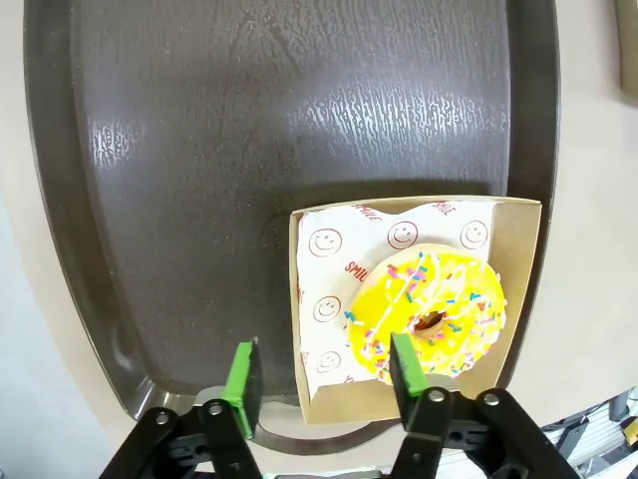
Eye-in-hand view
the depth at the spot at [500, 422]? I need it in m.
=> 0.082 metres
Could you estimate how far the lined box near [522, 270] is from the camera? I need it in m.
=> 0.187 metres
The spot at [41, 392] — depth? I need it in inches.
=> 10.0 inches
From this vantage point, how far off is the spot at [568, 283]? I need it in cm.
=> 23.0 centimetres
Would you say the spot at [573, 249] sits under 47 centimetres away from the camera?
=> yes
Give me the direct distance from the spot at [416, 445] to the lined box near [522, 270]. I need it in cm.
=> 14.8 centimetres
